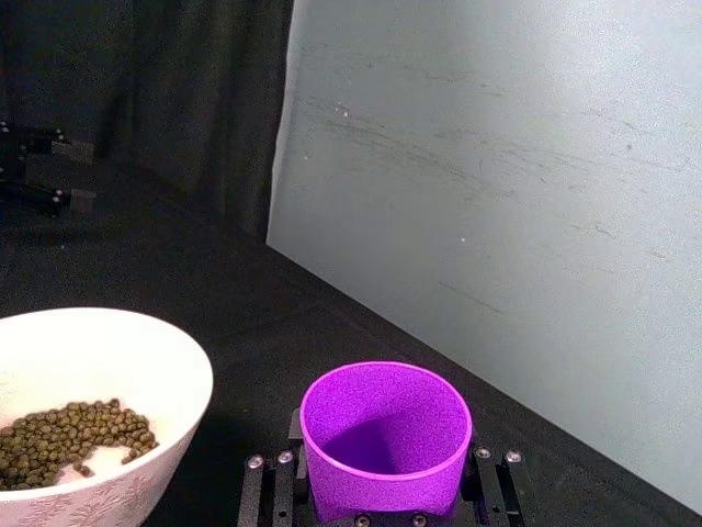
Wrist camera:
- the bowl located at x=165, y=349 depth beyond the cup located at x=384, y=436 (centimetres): 10.4
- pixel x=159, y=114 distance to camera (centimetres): 85.9
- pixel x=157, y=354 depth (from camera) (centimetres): 26.5
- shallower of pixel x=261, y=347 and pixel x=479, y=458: pixel x=479, y=458
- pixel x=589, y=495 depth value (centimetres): 32.3
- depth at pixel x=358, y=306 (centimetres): 50.1
